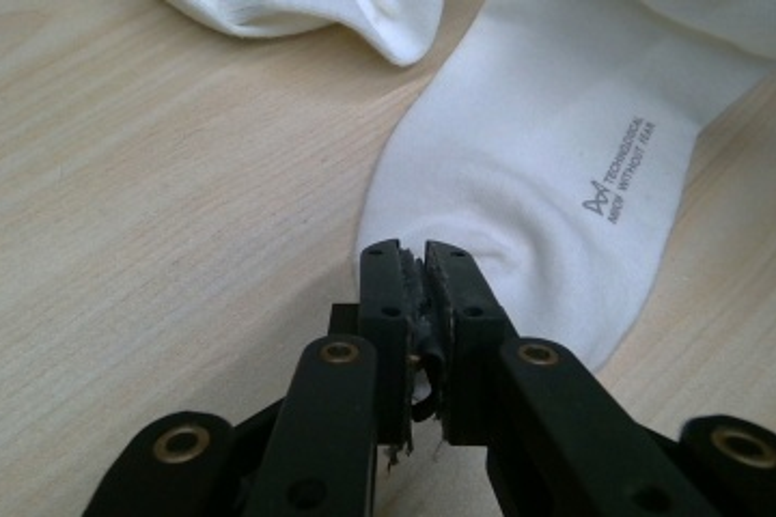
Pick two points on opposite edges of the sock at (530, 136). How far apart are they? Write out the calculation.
Real size: about 8.1 cm
Edge pixels: (433, 83), (674, 214)
Size in pixels = sqrt((674 - 433)^2 + (214 - 83)^2) = 274 px
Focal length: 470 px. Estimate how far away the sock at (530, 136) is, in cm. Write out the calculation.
Distance from the camera = focal length * real size / size in pixels = 470 * 8.1 / 274 = 13.9 cm
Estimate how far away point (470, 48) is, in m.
0.151
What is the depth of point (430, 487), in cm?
10.0
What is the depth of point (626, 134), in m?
0.146
